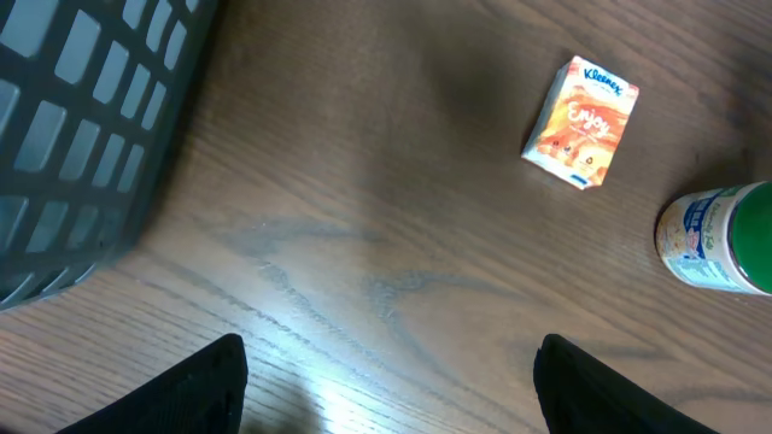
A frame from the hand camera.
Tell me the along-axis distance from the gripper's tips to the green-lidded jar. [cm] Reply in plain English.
That'd be 13.3 cm.
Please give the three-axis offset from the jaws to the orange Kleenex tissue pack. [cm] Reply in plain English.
I'd say 11.9 cm right, 0.8 cm up and 17.6 cm forward.
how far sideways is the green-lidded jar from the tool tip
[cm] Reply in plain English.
Around 19.3 cm right.
